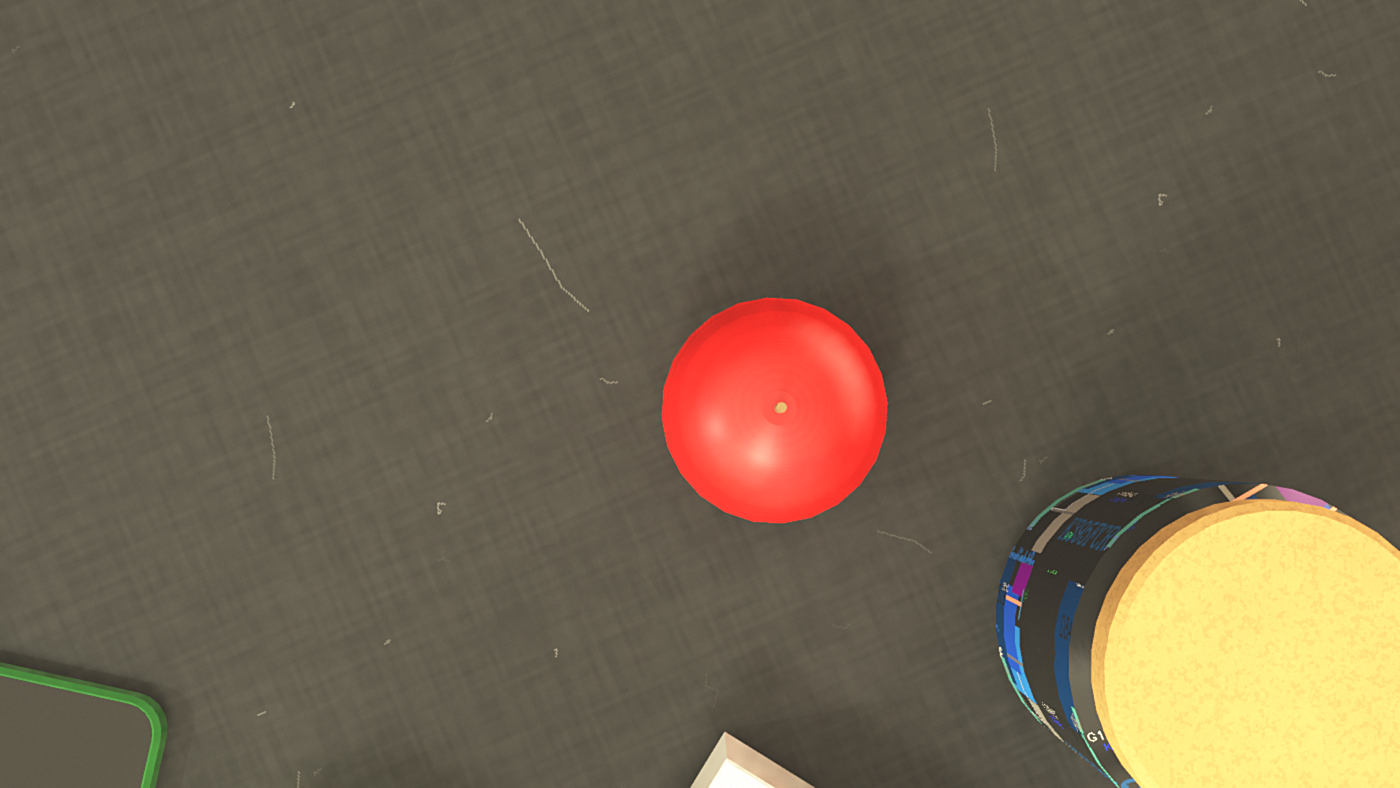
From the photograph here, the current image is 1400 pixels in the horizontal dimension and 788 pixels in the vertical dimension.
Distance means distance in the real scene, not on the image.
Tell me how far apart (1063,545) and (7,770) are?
296mm

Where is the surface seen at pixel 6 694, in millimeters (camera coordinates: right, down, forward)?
(-194, 84, 419)

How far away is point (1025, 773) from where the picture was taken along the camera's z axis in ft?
1.399

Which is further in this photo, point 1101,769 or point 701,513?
point 701,513

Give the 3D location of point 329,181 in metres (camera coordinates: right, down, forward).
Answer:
(-0.107, -0.061, 0.432)

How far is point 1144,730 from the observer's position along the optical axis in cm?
31.8

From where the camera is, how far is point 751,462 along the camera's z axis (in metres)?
0.377

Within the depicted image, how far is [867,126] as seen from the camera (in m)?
0.432

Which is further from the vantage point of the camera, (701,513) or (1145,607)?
(701,513)

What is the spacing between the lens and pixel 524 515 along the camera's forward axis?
1.407 ft

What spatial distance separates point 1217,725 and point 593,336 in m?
0.200

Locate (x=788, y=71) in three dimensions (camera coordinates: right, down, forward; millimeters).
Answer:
(26, -93, 433)

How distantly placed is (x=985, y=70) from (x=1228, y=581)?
17.8 cm

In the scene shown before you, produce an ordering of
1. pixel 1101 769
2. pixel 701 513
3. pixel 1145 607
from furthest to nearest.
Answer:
pixel 701 513 > pixel 1101 769 > pixel 1145 607

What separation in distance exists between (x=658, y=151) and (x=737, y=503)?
0.110 metres

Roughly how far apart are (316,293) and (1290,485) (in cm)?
28.5

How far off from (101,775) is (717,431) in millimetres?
202

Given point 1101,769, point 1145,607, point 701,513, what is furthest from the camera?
point 701,513

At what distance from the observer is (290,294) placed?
1.413 feet

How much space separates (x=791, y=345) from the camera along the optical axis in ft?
1.241

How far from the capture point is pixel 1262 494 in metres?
0.337

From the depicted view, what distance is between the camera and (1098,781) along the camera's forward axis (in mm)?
426

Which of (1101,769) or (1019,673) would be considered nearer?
(1101,769)
